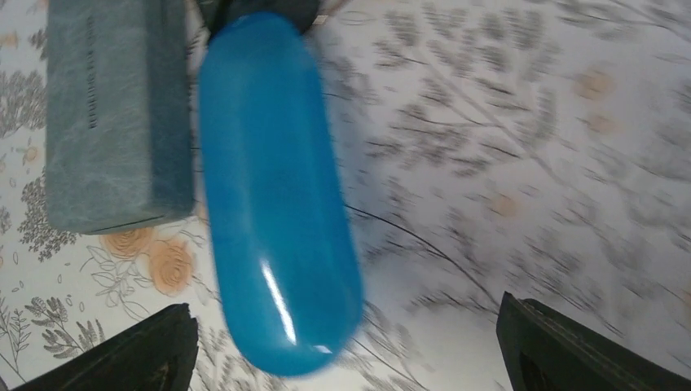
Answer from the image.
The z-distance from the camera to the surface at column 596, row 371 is 0.063 m.
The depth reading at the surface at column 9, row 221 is 0.226 m.
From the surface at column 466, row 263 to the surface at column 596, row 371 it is 0.093 m.
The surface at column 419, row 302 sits 0.158 m from the camera.
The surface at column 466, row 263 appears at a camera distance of 0.156 m.
